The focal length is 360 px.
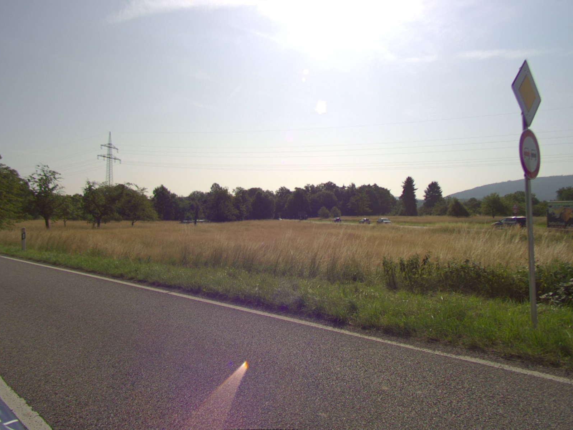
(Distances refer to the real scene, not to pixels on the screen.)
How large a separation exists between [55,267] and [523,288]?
1098 cm

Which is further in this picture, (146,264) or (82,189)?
(82,189)

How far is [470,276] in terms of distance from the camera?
6.76 m

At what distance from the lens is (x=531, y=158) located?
438cm

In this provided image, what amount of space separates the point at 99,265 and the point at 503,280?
9172 millimetres

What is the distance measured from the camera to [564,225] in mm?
31937

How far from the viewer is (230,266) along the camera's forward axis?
8905 millimetres

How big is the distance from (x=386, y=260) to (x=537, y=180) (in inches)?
135

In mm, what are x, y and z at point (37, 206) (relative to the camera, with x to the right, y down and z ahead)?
(-29355, -984, 40343)

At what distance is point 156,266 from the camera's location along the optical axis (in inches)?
352

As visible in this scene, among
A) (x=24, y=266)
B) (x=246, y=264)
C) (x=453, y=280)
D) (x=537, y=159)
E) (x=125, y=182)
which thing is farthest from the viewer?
(x=125, y=182)

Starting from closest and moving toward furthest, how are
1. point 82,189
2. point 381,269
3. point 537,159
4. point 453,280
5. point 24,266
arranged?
1. point 537,159
2. point 453,280
3. point 381,269
4. point 24,266
5. point 82,189

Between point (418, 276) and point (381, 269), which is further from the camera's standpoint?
point (381, 269)

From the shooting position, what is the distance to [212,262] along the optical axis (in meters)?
9.49

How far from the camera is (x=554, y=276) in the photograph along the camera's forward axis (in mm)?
6163

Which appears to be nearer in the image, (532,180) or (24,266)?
(532,180)

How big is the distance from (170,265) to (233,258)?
1.90m

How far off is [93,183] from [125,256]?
142ft

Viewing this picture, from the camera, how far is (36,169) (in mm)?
41265

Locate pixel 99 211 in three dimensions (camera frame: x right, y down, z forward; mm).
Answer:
(-27614, -466, 51123)

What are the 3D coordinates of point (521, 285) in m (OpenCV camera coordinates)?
(4.09, 1.20, 6.50)

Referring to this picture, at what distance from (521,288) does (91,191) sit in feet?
173

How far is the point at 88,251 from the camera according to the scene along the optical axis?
12.8 metres
